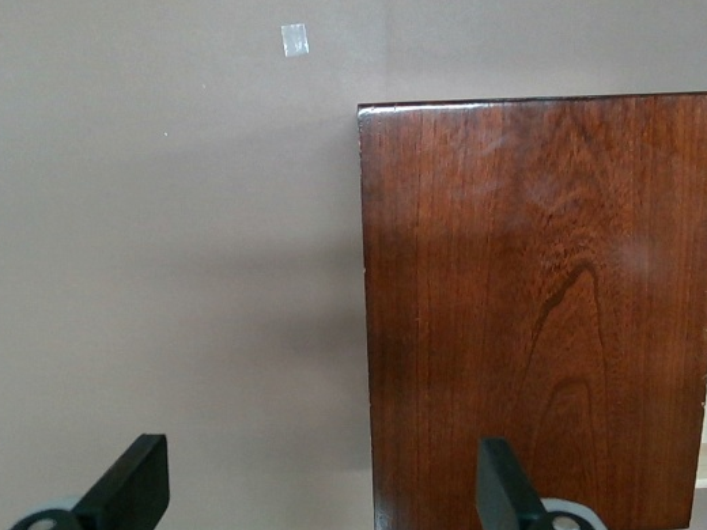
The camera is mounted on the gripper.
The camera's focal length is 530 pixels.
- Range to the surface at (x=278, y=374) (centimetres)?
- 62.6 cm.
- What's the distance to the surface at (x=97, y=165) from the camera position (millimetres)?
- 566 mm.
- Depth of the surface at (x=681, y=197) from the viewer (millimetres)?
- 361 mm.
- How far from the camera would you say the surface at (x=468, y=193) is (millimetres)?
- 360 mm.
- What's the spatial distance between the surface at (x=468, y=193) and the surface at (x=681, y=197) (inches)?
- 5.9 in.
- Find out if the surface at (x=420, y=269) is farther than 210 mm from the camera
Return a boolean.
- True
